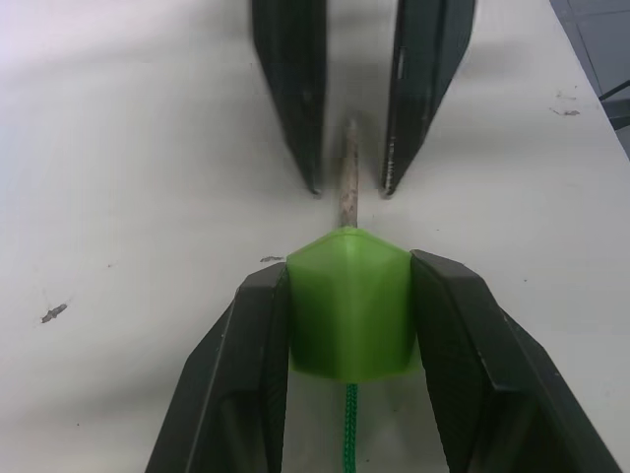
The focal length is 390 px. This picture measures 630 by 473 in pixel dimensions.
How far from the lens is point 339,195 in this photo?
109mm

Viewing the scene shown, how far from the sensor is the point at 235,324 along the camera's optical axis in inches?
2.69

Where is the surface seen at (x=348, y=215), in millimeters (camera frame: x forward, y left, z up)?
(106, -9, 5)

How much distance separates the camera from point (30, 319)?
0.10 meters

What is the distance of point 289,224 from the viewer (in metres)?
0.11

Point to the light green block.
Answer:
[348, 304]

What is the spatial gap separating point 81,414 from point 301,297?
6.2 centimetres

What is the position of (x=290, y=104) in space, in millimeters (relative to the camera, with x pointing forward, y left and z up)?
(91, 6, 30)

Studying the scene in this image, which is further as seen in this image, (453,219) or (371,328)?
(453,219)

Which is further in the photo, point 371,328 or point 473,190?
point 473,190

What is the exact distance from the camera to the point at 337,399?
0.09 m

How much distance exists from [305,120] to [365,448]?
7.7 cm

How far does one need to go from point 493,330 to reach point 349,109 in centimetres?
7.8

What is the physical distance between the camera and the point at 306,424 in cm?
8.9

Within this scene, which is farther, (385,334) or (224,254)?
(224,254)

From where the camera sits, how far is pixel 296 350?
0.283ft

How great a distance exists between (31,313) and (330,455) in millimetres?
88

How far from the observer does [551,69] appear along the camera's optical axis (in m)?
0.12
